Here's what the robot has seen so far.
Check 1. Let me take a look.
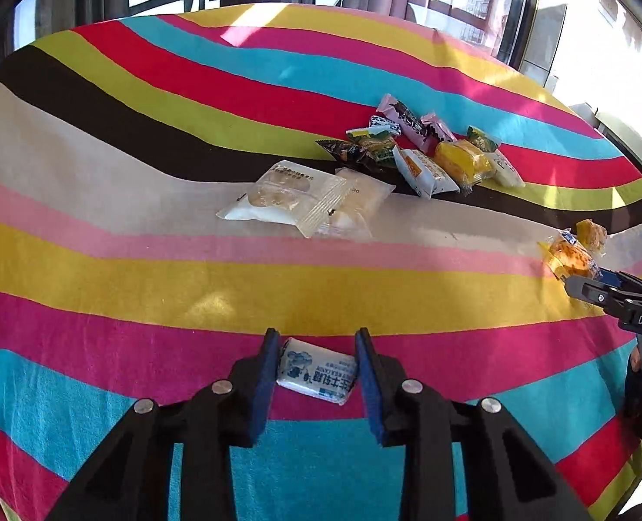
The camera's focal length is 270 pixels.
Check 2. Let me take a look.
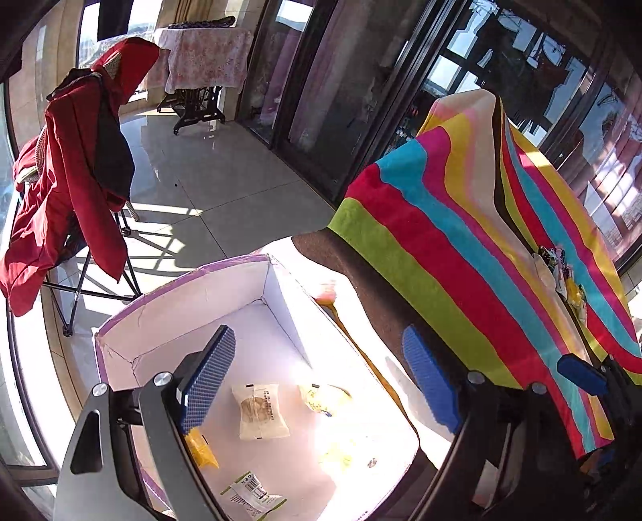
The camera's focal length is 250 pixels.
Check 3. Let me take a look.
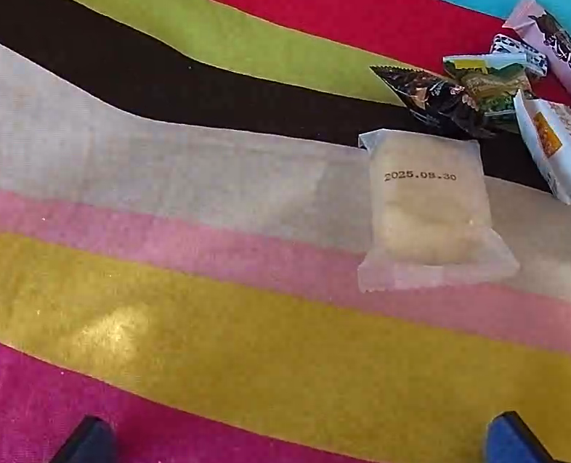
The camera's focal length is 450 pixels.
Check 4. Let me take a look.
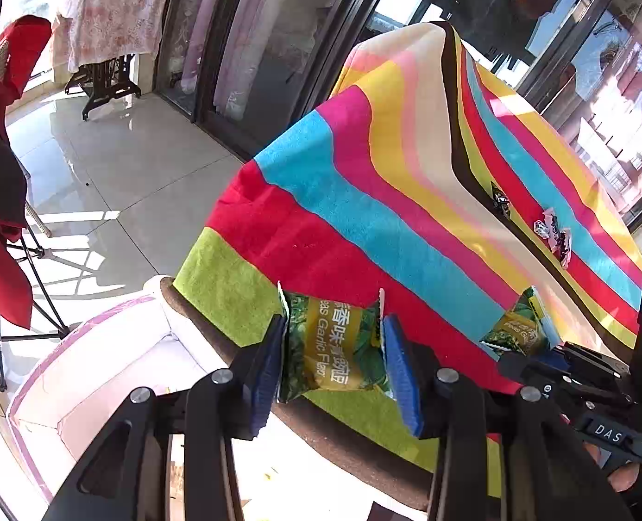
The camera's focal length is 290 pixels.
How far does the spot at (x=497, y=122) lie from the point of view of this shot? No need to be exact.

16 inches.

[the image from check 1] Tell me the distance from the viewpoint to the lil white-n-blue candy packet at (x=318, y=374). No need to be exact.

4 inches.

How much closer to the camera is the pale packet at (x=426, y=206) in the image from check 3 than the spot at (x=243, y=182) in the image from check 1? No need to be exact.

3 inches.

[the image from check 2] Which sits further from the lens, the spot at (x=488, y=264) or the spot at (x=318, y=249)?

The spot at (x=488, y=264).

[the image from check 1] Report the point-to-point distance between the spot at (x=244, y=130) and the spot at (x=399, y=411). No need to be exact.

10 inches.

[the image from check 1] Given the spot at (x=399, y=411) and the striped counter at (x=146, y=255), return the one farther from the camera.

The striped counter at (x=146, y=255).

